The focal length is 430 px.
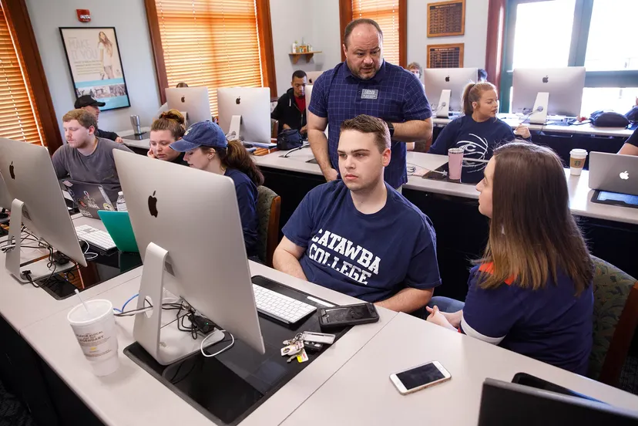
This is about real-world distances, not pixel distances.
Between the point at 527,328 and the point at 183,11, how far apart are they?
5049mm

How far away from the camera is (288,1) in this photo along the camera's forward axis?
5840 mm

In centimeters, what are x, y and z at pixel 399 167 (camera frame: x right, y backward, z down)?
(44, -234, -25)

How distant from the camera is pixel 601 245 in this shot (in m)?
1.97

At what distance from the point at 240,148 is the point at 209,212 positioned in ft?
4.21

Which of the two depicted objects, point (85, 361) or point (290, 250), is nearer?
point (85, 361)

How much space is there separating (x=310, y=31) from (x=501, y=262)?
5.96 metres

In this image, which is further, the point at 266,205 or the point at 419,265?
the point at 266,205

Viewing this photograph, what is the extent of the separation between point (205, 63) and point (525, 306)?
5049mm

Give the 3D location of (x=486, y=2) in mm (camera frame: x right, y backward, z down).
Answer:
(1913, -4863, -2397)

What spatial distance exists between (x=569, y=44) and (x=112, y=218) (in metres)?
5.09

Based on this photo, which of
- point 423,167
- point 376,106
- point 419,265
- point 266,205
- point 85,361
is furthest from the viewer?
point 423,167

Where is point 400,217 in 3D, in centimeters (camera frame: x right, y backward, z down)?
(28, -147, 1)

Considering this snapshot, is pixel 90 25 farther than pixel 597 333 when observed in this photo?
Yes

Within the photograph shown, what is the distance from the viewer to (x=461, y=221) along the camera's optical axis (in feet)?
7.67

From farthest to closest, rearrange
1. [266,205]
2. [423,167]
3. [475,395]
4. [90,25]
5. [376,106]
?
1. [90,25]
2. [423,167]
3. [376,106]
4. [266,205]
5. [475,395]

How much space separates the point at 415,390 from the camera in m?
0.95

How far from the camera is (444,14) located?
5.14 metres

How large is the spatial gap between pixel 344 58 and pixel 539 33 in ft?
8.13

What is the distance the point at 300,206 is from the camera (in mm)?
1702

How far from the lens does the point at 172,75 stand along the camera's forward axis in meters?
4.92

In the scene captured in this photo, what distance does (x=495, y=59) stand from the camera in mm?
5004

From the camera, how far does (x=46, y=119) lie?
3953 millimetres
